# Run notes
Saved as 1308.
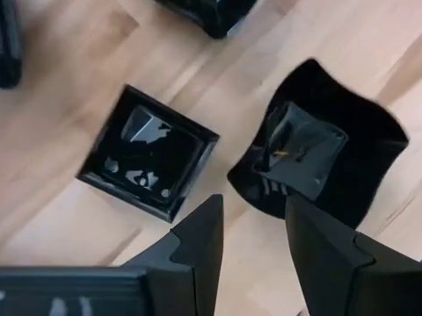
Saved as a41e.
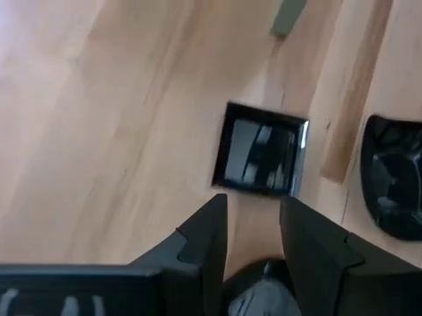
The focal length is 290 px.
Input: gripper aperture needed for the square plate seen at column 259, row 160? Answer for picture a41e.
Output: roughly 6.5 centimeters
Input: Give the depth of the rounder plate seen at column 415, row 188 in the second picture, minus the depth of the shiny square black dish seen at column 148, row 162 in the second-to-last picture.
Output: 3.9 centimeters
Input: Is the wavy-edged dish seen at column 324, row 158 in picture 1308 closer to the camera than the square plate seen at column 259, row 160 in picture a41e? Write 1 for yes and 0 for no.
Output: 1
